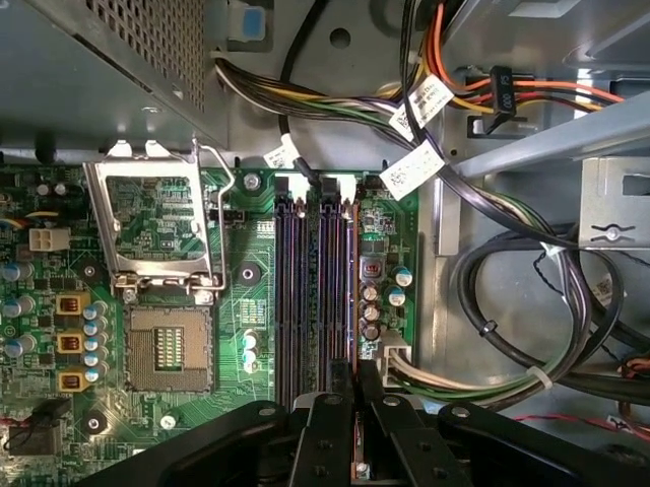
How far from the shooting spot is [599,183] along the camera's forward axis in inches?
5.86

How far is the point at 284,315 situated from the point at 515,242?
0.118 metres

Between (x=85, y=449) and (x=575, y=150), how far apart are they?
0.239 m

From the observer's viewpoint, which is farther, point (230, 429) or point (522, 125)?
point (522, 125)

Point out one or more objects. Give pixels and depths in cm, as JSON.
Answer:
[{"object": "motherboard", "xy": [244, 303], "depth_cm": 19.2}, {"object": "white end latches", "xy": [305, 184], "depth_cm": 17.2}, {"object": "open processor socket", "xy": [163, 344], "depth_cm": 19.1}]

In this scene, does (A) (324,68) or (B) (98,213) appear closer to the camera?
(B) (98,213)

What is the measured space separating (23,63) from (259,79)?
0.341ft

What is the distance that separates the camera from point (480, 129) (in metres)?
0.191

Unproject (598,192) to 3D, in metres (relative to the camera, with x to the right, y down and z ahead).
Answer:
(0.103, -0.021, 0.149)

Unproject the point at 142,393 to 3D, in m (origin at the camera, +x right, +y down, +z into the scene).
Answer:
(-0.088, 0.070, 0.191)

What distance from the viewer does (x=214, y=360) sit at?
19.4 centimetres

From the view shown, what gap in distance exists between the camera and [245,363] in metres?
0.194

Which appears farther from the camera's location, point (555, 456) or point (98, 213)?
point (98, 213)

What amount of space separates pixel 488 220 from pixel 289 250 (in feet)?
0.336

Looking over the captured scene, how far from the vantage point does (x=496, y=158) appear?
5.34 inches

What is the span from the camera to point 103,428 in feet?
0.639

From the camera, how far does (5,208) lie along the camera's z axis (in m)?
0.185

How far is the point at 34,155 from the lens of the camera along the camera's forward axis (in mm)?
192
